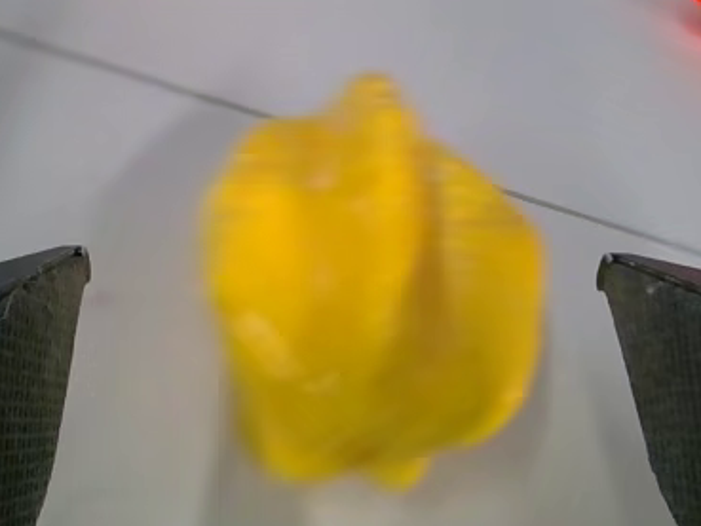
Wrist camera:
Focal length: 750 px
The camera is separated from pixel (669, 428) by 3.5 in.
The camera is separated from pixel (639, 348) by 3.8 in.
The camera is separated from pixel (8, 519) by 2.8 in.
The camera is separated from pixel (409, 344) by 5.1 in.
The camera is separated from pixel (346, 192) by 5.6 in.
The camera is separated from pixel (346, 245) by 5.3 in.
